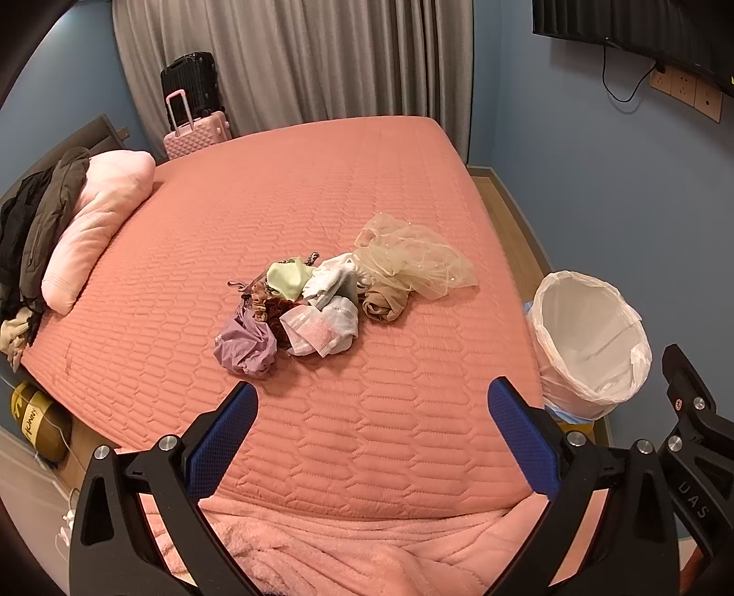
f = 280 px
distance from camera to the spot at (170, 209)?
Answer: 73.2 centimeters
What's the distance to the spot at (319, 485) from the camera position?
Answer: 25.3 centimeters
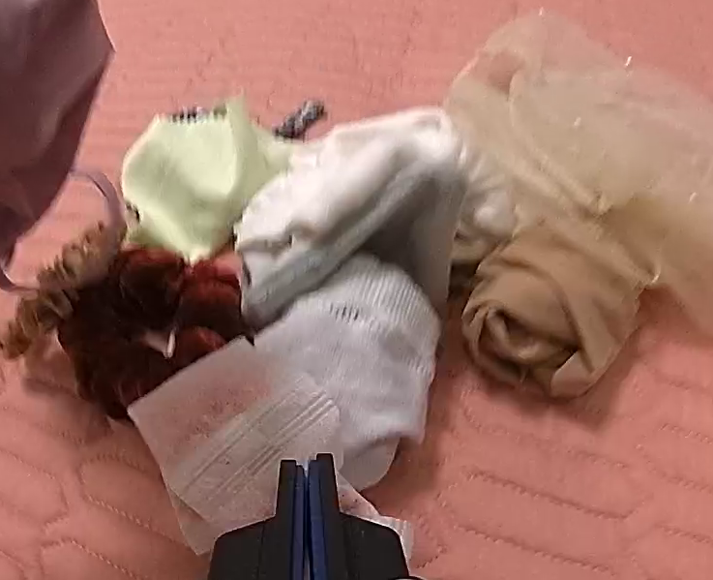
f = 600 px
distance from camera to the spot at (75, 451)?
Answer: 20.4 centimeters
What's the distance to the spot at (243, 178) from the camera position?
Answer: 22.9 centimeters
